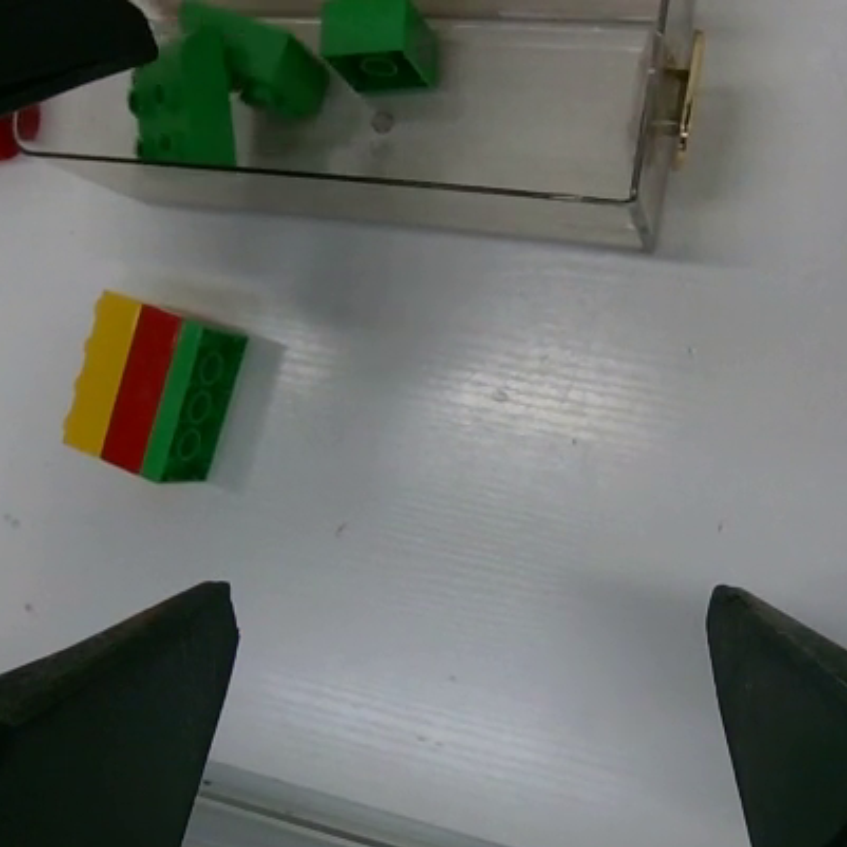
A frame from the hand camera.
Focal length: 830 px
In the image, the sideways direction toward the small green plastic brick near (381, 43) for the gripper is left.
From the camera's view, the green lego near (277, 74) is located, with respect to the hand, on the left.
